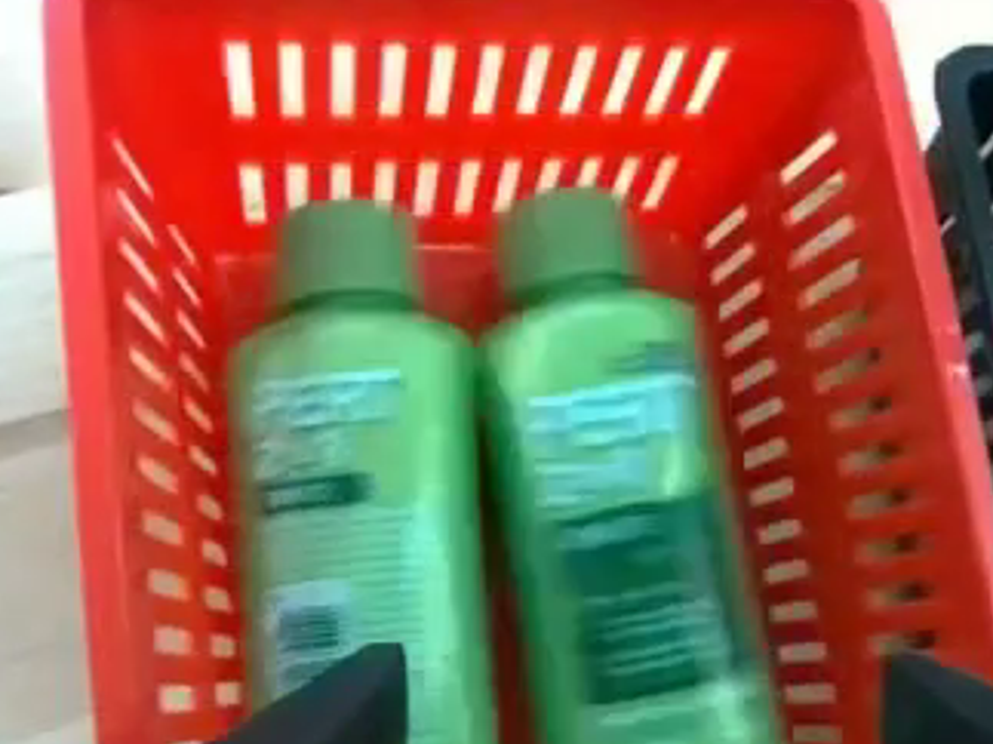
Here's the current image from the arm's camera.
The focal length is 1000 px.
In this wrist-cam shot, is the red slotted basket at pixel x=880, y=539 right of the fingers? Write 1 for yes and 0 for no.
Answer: 1
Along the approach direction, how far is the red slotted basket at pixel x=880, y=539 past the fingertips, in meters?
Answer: About 0.04 meters
